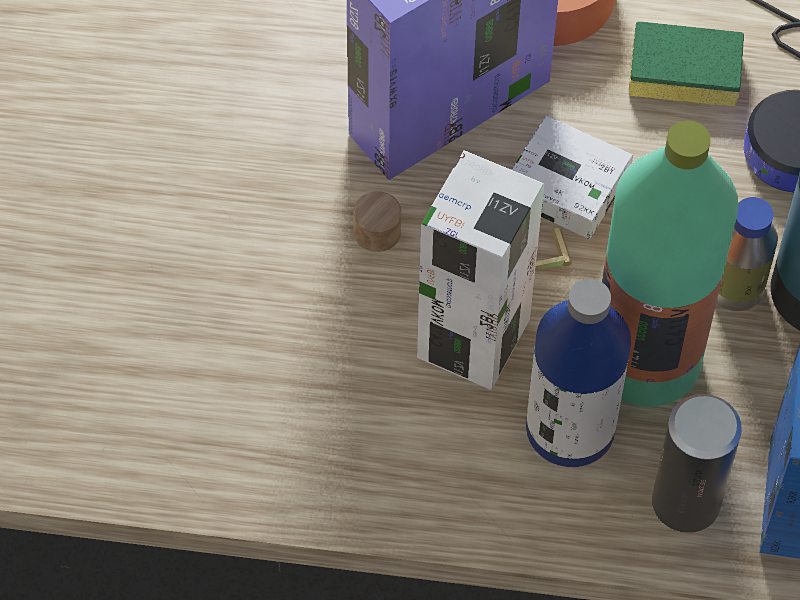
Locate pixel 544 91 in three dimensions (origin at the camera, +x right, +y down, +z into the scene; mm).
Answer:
(123, -177, 2097)

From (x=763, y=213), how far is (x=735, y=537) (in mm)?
250

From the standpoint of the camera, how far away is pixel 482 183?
5.934 feet

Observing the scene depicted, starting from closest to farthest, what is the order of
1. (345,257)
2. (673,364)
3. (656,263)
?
(656,263)
(673,364)
(345,257)

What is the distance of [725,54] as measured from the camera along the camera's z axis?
6.834 feet

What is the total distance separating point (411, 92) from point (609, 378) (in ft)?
1.012

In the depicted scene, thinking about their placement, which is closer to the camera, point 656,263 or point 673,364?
point 656,263

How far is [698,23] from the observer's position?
7.002ft

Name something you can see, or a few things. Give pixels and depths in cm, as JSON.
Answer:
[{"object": "box", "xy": [573, 174], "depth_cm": 202.1}, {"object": "bottle", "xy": [749, 256], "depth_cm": 192.1}]

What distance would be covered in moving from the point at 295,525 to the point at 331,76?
1.380ft

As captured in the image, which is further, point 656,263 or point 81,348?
point 81,348

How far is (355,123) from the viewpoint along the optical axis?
6.705 ft

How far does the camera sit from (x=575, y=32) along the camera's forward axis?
6.921 ft

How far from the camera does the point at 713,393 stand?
1.951m

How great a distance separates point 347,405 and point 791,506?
361mm

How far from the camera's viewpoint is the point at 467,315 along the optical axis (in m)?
1.870

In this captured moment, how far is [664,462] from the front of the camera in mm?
1824

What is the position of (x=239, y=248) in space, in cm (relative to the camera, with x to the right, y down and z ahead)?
(-13.1, -4.2, 201.5)
